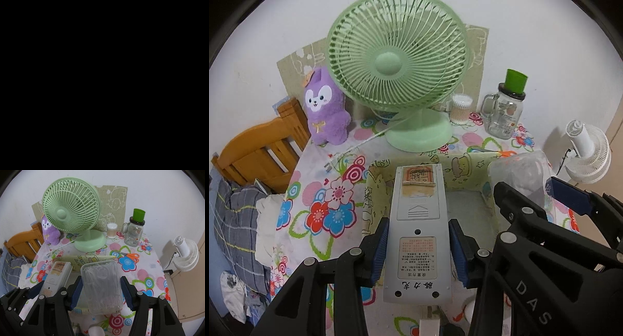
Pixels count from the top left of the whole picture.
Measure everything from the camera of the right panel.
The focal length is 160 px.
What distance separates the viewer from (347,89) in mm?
214

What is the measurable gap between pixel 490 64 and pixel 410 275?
504 mm

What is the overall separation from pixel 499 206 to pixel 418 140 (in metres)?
0.282

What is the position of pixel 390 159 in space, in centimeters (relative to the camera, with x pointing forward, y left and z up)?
(21.2, 3.7, 2.9)

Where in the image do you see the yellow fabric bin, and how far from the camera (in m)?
(470, 166), 0.229 m

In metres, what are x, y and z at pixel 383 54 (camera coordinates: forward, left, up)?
(0.146, 0.043, 0.156)

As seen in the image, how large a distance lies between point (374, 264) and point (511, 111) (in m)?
0.397

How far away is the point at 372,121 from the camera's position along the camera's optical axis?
1.430 feet

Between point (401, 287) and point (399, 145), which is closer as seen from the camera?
point (401, 287)

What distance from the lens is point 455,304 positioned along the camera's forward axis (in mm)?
180

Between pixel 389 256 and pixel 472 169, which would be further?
pixel 472 169

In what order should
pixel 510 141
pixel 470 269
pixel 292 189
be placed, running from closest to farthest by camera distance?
pixel 470 269 → pixel 292 189 → pixel 510 141

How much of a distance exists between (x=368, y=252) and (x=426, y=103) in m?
0.243

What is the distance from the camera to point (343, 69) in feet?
0.554

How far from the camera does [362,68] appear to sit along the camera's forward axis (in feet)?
0.543

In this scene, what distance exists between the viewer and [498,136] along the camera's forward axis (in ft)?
1.230

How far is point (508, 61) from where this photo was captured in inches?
12.22

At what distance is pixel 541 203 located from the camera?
113 mm
